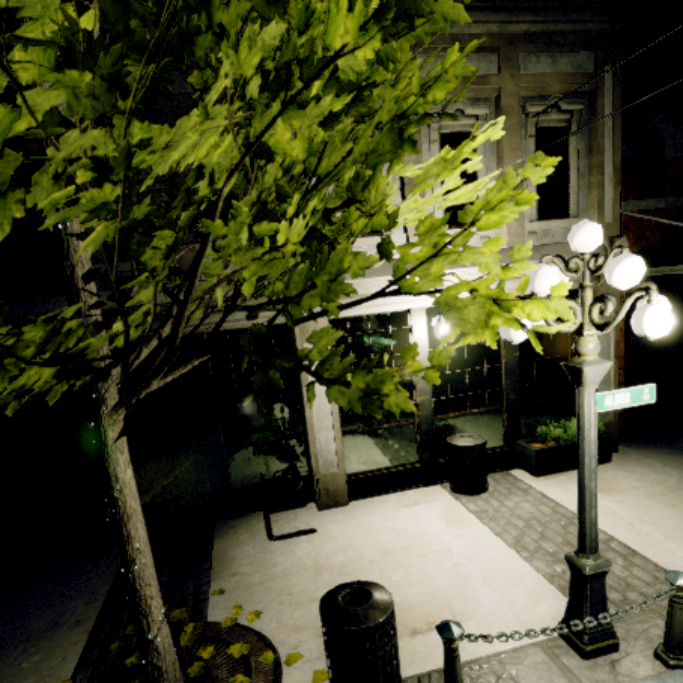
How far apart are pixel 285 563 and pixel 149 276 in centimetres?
488

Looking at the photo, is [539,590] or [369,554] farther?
[369,554]

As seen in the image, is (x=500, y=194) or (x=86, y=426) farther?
(x=86, y=426)

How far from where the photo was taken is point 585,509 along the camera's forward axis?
399 cm

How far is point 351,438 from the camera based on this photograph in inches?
301

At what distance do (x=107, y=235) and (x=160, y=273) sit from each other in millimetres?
570

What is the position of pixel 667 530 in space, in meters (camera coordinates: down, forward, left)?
(2.39, 5.88, -4.10)

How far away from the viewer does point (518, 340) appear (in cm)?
369

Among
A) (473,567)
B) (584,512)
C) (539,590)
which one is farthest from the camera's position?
(473,567)

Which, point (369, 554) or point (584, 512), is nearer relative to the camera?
point (584, 512)

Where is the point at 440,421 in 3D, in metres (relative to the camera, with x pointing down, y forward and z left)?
(1.37, 7.94, -1.64)

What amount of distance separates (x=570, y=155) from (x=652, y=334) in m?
5.85

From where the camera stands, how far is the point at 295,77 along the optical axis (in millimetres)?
2133

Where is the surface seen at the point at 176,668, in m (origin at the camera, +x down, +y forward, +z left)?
(2.89, 3.97, 1.45)

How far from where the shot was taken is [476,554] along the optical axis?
5.77 metres

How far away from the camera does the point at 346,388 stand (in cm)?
266

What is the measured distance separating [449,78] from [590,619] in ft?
13.1

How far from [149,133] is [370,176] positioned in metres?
1.13

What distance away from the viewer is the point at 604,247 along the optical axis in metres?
7.89

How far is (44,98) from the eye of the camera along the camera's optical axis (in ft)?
4.11

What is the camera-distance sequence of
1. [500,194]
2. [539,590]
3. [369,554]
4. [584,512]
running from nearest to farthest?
[500,194] → [584,512] → [539,590] → [369,554]

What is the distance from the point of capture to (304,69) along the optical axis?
2.13 metres

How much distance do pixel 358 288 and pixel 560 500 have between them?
14.2 feet
